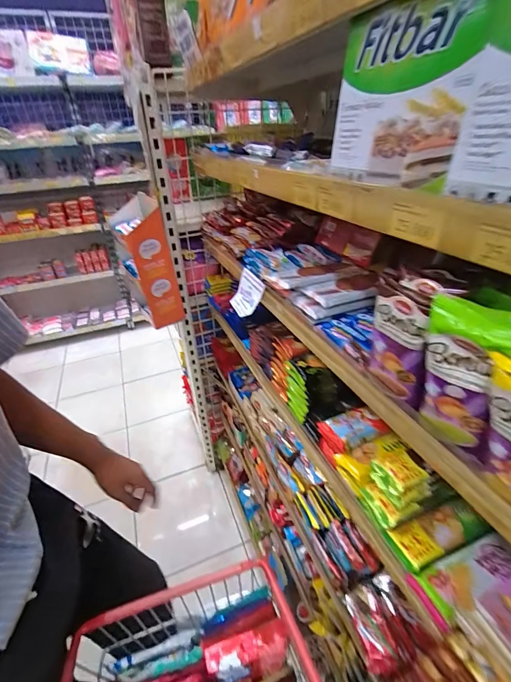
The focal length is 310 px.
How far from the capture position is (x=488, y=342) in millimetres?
226

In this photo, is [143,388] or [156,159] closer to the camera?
[156,159]

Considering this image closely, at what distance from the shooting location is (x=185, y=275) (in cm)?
100.9

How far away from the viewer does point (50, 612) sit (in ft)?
1.207

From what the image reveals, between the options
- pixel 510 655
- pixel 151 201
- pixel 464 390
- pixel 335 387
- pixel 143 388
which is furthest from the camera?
pixel 143 388

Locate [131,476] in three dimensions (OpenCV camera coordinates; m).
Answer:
(-0.223, 0.241, 0.550)

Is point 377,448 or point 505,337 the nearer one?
point 505,337

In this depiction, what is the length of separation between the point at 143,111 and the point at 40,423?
0.760 m

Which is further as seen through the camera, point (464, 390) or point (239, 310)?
point (239, 310)

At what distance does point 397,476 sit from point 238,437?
30.78 inches

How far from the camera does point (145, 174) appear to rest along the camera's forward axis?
7.981 ft

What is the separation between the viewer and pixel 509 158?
20.5 centimetres

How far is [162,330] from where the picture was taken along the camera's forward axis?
274.1 cm

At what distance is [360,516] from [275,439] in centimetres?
36.6

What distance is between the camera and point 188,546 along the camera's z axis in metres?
1.332

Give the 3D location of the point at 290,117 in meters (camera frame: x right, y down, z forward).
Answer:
(0.114, -0.748, 1.043)

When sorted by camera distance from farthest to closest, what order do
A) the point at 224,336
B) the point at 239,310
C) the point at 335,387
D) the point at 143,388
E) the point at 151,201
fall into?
the point at 143,388
the point at 224,336
the point at 151,201
the point at 239,310
the point at 335,387

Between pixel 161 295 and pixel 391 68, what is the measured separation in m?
0.755

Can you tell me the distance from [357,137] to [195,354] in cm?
94.2

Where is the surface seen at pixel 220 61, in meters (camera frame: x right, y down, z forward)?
(-0.069, -0.541, 0.593)

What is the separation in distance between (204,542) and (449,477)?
51.87 inches

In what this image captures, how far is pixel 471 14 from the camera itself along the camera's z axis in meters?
0.204

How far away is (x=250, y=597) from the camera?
586mm
